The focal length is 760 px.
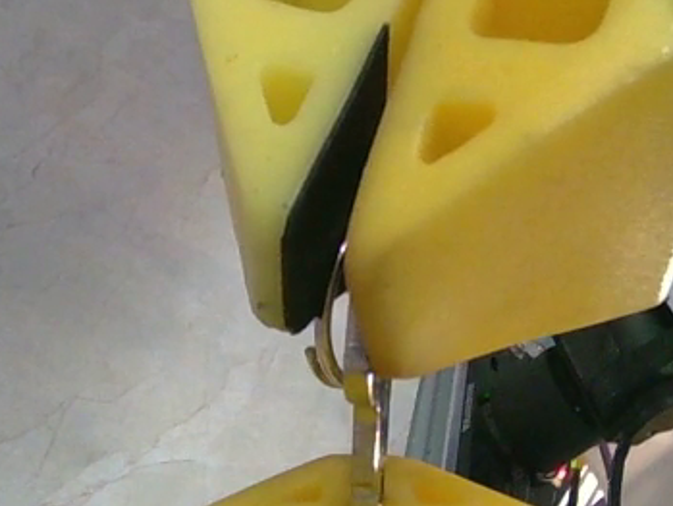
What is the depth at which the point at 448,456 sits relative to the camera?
0.434 metres

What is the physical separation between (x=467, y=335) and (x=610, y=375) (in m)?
0.370

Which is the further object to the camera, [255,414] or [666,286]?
[255,414]

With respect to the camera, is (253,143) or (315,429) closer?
(253,143)

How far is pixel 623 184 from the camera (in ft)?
0.195

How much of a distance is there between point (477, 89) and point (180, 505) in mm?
289

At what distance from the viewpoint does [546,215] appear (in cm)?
5.9

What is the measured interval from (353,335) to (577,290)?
0.068ft

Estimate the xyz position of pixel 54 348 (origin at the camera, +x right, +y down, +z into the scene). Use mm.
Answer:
(-117, 39, 320)

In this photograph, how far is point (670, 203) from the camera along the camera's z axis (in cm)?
6.4

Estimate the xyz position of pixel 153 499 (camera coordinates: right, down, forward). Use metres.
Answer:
(-0.072, 0.097, 0.306)

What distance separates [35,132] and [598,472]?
0.404m

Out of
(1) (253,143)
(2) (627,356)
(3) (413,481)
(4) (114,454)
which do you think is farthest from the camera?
(2) (627,356)

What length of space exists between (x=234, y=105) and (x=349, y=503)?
4.1 cm

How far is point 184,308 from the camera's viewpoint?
15.10 inches

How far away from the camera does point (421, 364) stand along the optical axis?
66 millimetres

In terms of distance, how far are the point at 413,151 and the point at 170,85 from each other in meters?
0.472

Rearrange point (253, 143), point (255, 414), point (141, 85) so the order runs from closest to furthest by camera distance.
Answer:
1. point (253, 143)
2. point (255, 414)
3. point (141, 85)

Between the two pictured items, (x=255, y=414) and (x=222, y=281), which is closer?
(x=255, y=414)

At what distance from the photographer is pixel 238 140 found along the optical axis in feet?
0.203

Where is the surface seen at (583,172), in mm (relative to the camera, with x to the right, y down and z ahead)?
(19, -6, 57)

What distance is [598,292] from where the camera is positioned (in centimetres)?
6.9

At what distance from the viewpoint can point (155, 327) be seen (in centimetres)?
36.3
